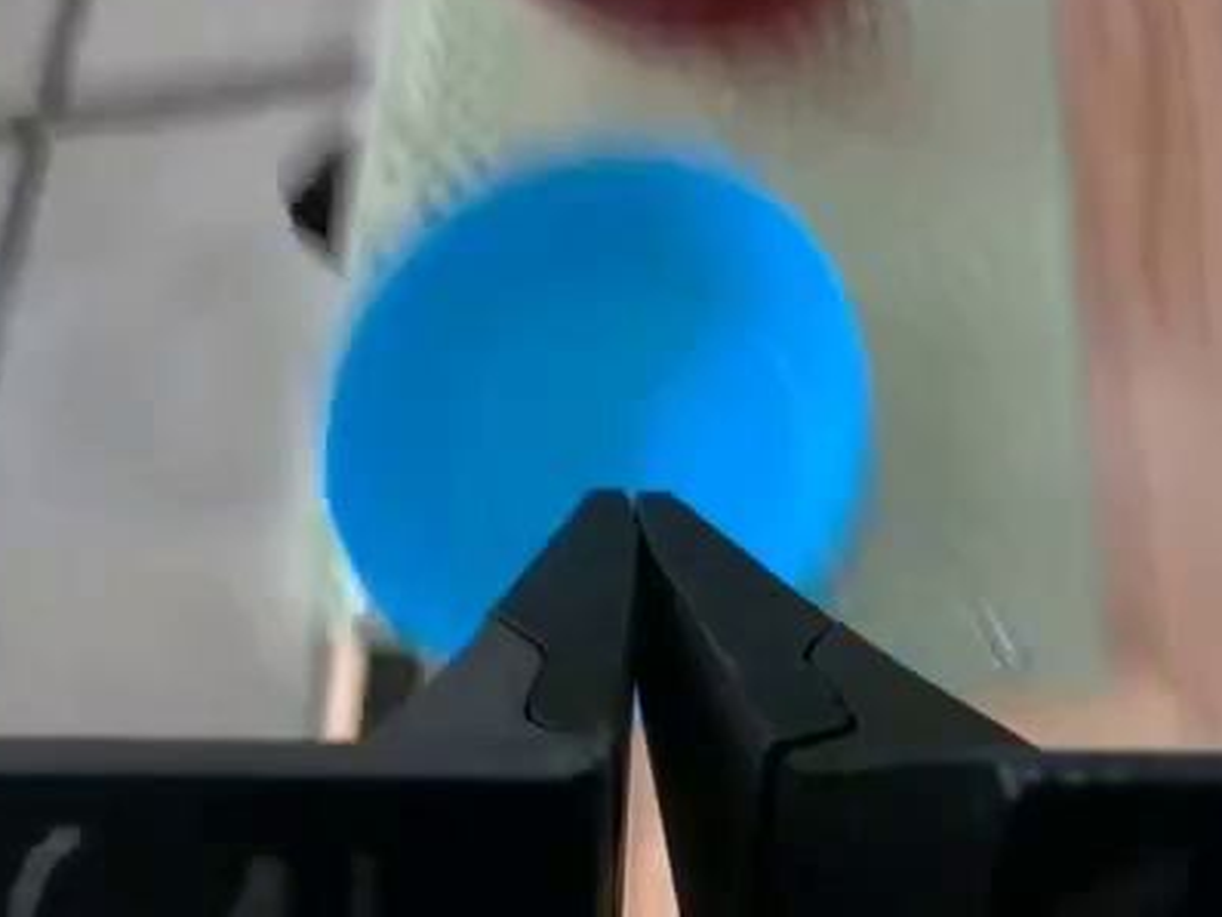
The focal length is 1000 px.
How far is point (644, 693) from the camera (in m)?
0.092
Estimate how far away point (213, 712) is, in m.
1.335
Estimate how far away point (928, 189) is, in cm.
27.2
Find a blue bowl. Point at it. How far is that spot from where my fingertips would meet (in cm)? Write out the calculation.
Where the fingertips would meet: at (648, 546), depth ≈ 11.0 cm
Blue bowl: at (604, 343), depth ≈ 23.9 cm
Ahead = object depth - fingertip depth = 23.9 - 11.0 = 12.9 cm
Right of the fingertips ≈ 0.2 cm
Down from the fingertips ≈ -2.6 cm
Distance = √(ahead² + right² + down²) = √(12.9² + 0.2² + (-2.6)²) = 13.2 cm
